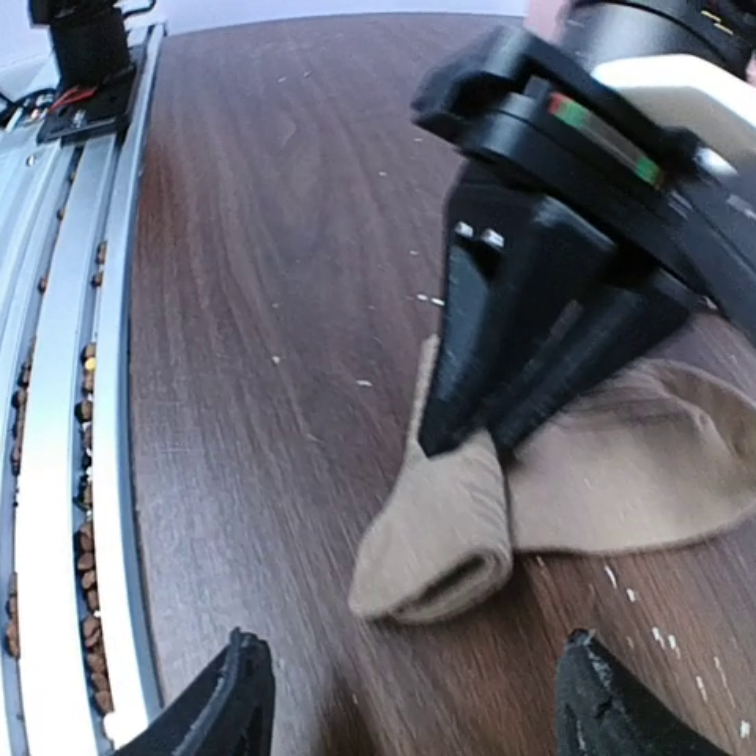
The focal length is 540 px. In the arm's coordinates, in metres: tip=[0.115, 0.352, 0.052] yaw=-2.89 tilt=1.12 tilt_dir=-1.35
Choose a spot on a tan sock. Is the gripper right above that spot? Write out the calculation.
Tan sock: at (660, 460)
Going straight down, the gripper lands at: (402, 687)
Error right in the picture ≈ 0.092 m
Error up in the picture ≈ 0.071 m
Picture right, in the arm's axes = (cos(yaw), sin(yaw)) = (cos(-2.89), sin(-2.89)) = (-0.969, -0.249)
Picture up, in the arm's axes = (-sin(yaw), cos(yaw)) = (0.249, -0.969)
Move = error right × picture right + error up × picture up = 0.092 × (-0.969, -0.249) + 0.071 × (0.249, -0.969) = (-0.071, -0.092) m
Target = tip + move = (0.115, 0.352) + (-0.071, -0.092) = (0.044, 0.260) m
Distance to move = √((-0.071)² + (-0.092)²) = 0.116 m
Lined up (within 0.02 m)? 0.116 ≥ 0.02, so no
